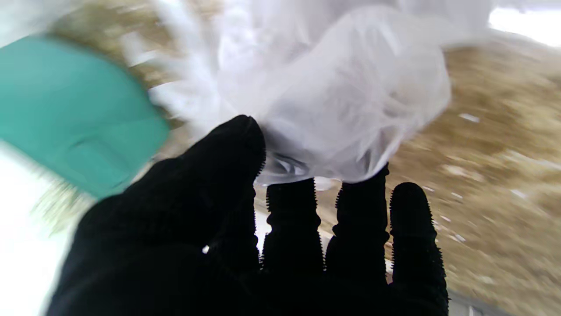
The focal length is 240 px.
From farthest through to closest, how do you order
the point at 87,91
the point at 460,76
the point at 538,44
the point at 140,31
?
the point at 87,91
the point at 140,31
the point at 460,76
the point at 538,44

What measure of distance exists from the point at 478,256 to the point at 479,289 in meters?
0.113

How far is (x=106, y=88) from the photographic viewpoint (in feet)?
0.950

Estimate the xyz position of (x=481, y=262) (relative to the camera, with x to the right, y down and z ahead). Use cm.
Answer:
(22.7, 11.5, 27.2)

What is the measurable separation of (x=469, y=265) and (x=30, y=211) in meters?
0.931

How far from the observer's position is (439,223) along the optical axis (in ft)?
0.815

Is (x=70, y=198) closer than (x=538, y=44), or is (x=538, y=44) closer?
(x=538, y=44)

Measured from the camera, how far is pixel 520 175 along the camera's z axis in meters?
0.161

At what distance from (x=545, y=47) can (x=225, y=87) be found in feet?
0.688

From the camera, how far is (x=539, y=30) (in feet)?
0.342

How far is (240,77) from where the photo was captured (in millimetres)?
202

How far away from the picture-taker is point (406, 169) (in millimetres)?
209

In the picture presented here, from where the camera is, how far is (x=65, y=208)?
1.995 ft

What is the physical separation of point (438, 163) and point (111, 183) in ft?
1.214

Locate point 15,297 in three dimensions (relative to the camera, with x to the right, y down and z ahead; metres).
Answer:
(-0.577, 0.291, 0.501)

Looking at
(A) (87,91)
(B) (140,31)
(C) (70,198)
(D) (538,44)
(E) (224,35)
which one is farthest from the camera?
(C) (70,198)

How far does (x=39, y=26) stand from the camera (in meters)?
0.323

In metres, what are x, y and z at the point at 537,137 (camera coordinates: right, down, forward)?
(0.149, -0.014, 0.138)

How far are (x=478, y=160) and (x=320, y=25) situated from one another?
0.144 metres

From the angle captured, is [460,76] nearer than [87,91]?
Yes

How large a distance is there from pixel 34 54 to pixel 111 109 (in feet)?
0.483

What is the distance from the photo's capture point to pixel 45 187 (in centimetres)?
63.5

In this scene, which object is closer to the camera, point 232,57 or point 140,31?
point 232,57
